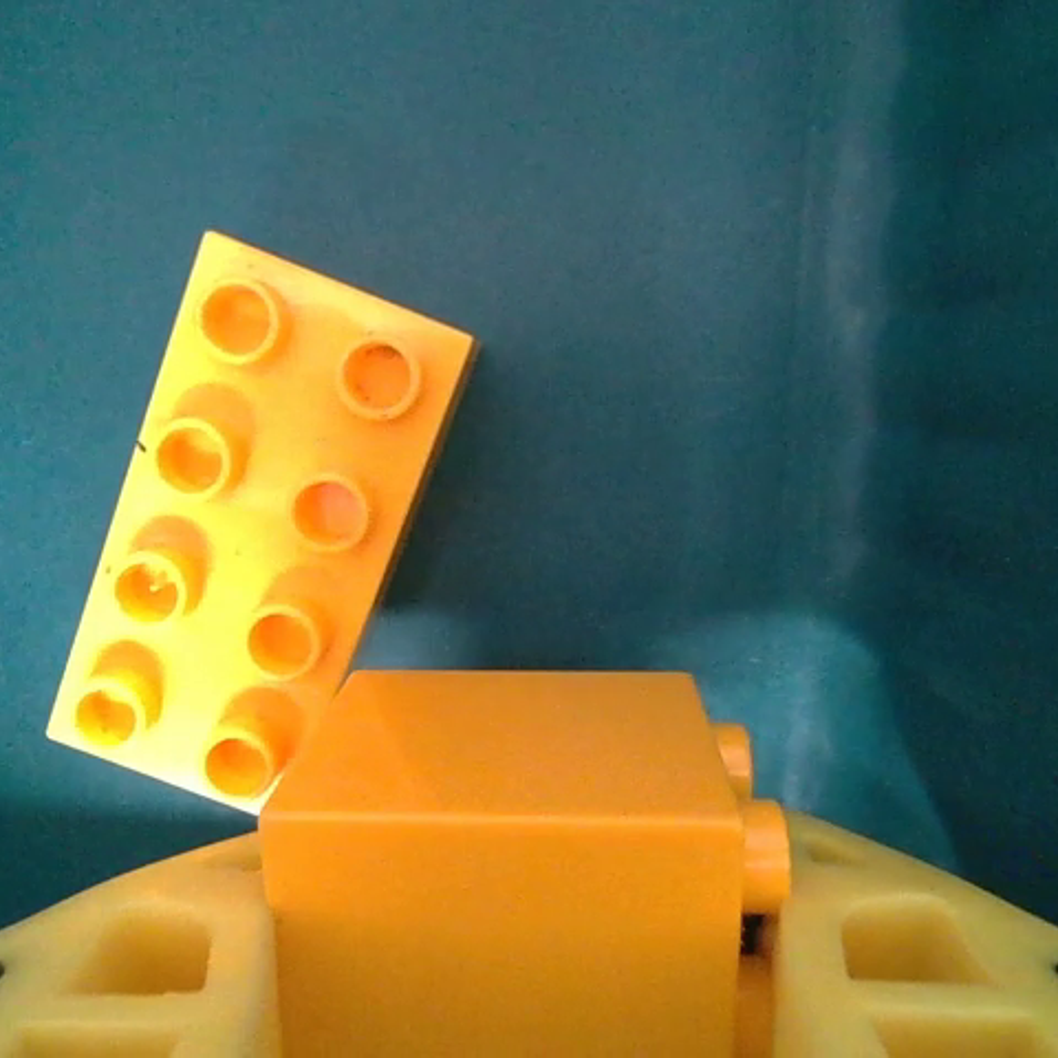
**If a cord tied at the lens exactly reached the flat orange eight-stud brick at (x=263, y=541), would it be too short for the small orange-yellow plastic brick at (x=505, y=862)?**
no

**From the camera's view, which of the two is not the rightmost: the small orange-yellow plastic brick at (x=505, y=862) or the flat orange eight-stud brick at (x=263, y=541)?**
the flat orange eight-stud brick

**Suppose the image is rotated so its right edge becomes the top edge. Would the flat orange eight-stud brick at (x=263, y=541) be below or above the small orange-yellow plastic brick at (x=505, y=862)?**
below

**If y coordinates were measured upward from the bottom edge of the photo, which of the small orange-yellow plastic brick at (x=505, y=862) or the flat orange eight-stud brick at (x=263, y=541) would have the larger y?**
the flat orange eight-stud brick

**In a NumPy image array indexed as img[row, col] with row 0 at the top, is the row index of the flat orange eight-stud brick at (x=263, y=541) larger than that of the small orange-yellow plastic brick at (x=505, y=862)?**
no

